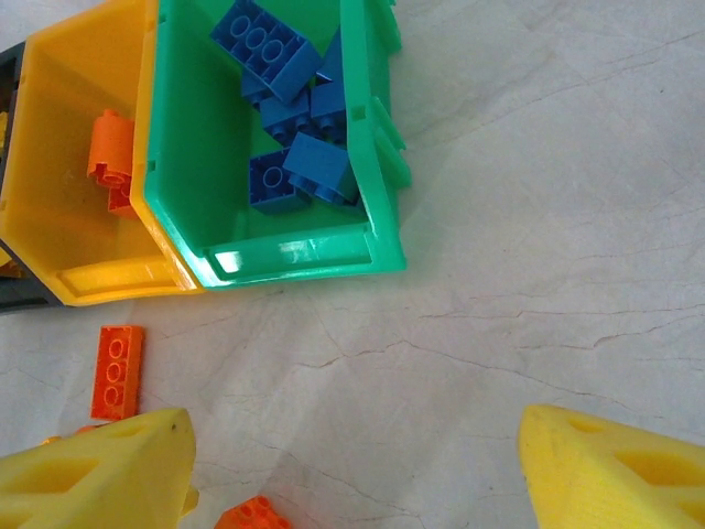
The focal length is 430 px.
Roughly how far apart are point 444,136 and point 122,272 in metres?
0.209

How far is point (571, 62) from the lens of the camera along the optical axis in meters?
0.224

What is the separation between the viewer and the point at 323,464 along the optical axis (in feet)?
0.780

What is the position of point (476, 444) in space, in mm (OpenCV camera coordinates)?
(63, 87, 209)

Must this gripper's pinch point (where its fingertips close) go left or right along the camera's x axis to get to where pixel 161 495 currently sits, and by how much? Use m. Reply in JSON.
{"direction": "left", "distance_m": 0.036}

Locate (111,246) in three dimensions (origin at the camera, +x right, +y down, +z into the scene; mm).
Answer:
(-177, -15, 323)

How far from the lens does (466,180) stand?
23.5 centimetres

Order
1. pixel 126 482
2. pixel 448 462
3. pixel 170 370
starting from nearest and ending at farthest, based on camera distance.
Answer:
pixel 126 482
pixel 448 462
pixel 170 370

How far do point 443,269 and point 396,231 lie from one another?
0.047 meters

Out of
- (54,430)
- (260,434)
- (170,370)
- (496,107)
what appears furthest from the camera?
(54,430)

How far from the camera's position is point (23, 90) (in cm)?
28.0

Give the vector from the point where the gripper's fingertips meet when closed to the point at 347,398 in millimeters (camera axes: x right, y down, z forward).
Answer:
(-1, 38, 146)

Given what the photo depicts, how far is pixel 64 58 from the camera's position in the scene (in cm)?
29.7

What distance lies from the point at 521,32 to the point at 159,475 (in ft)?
0.871

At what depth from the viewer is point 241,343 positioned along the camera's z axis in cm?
27.3

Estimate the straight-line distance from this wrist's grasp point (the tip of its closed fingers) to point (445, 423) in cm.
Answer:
14.0

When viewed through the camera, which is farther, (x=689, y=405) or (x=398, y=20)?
(x=398, y=20)

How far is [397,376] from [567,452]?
16.0cm

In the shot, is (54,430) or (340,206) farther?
(54,430)

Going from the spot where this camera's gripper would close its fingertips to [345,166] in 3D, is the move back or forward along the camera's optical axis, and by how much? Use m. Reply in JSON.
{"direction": "forward", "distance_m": 0.109}

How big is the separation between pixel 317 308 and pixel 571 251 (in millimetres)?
138

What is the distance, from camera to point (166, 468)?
0.267ft

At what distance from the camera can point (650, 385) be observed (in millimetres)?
186

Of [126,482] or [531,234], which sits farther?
[531,234]

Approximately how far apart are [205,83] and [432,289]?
0.586 ft

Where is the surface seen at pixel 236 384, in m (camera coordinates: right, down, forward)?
(-0.069, 0.074, 0.270)

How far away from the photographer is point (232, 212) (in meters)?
0.268
